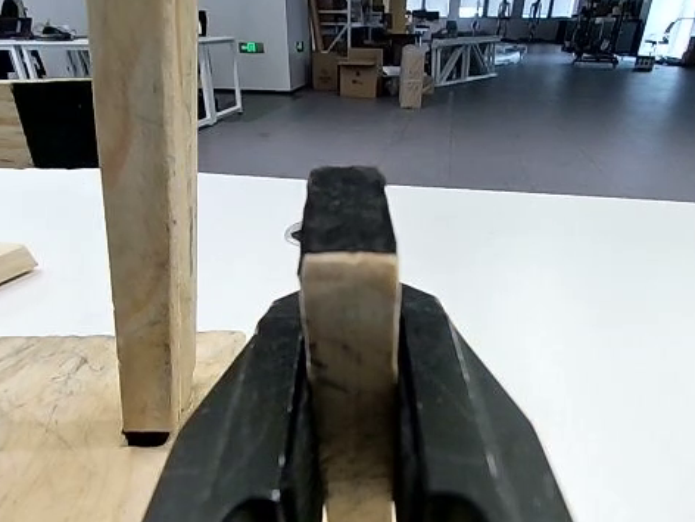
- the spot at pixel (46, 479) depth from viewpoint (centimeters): 15.0
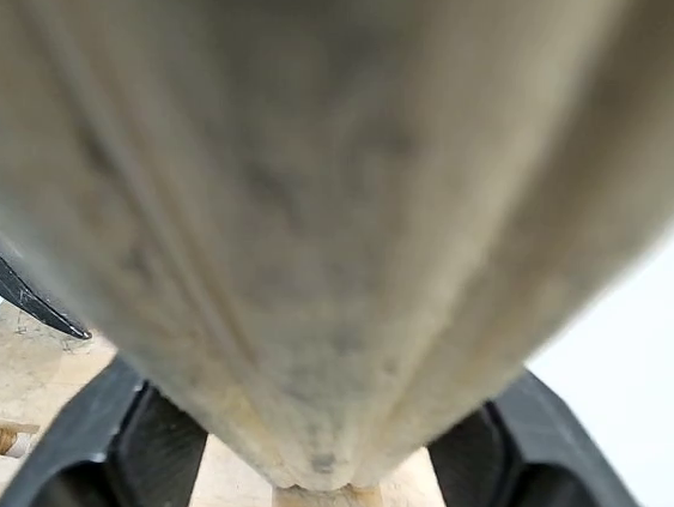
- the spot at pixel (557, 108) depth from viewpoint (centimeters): 4.5
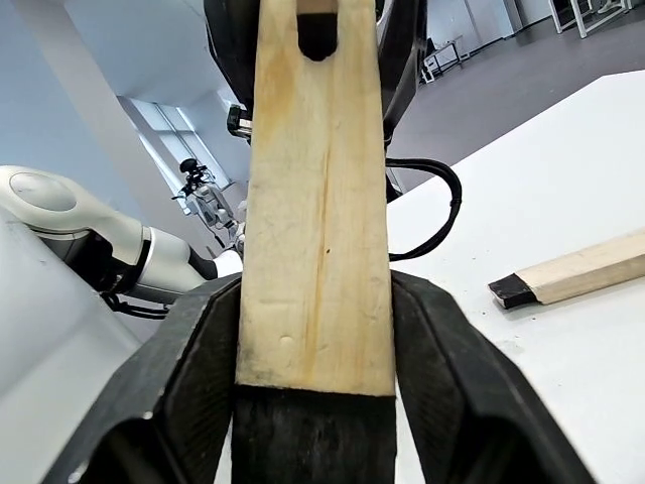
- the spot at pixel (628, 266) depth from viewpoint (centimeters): 23.8
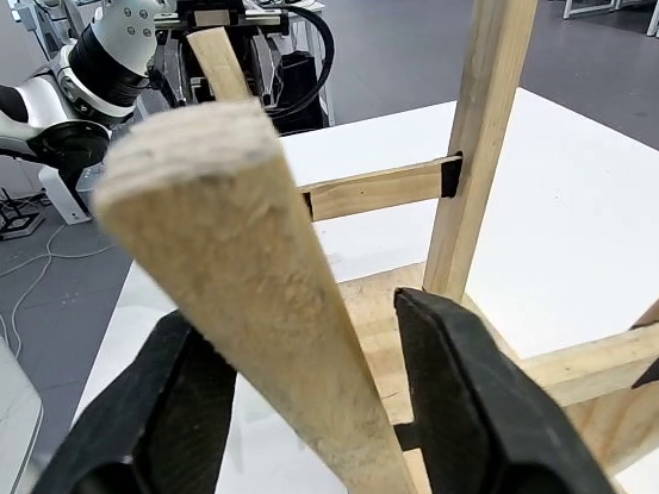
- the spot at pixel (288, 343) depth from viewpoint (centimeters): 6.5
